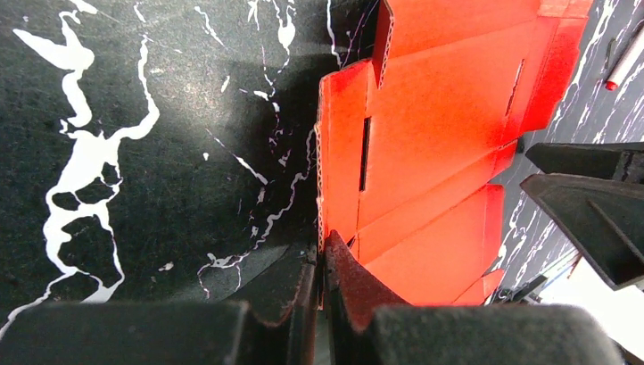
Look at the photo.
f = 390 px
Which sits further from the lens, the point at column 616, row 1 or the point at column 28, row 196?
Of the pair the point at column 28, row 196 and the point at column 616, row 1, the one farther out is the point at column 616, row 1.

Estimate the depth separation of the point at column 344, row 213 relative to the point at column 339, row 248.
The extra depth of the point at column 344, row 213 over the point at column 339, row 248 is 1.7 inches.

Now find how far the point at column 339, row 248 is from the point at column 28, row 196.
The real-world distance between the point at column 28, row 196 and the point at column 339, row 248 is approximately 3.1 inches.

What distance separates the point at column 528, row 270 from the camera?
The point at column 528, row 270 has a depth from the camera of 19.1 inches.

